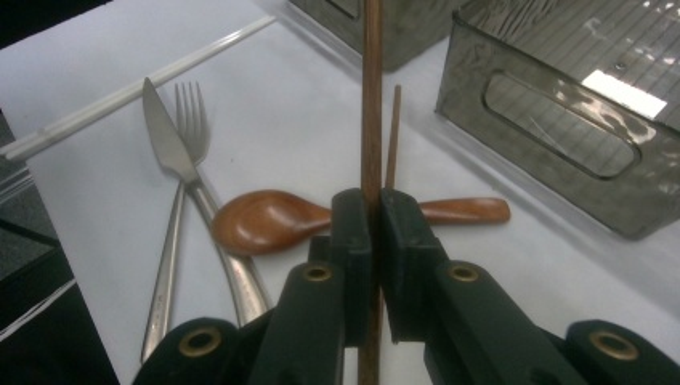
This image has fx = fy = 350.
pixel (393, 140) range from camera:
249 mm.
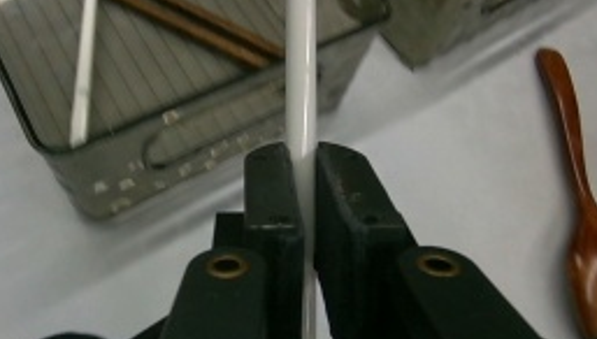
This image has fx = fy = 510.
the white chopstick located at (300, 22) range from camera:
93 mm.
